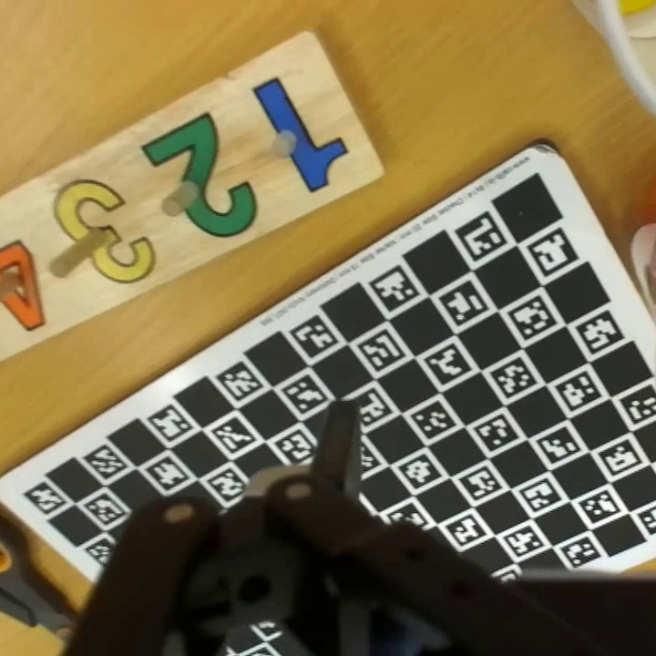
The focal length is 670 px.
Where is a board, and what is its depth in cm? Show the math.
Position in the image: (281, 97)
Opposite edges: (73, 158), (144, 292)
Apparent size = sqrt((144 - 73)^2 + (292 - 158)^2) = 152 px
Physical size: about 5.3 cm
Distance = focal length * physical size / apparent size = 670 * 5.3 / 152 = 23.4 cm
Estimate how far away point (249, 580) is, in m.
0.112
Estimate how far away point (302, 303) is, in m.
0.269
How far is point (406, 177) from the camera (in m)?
0.250
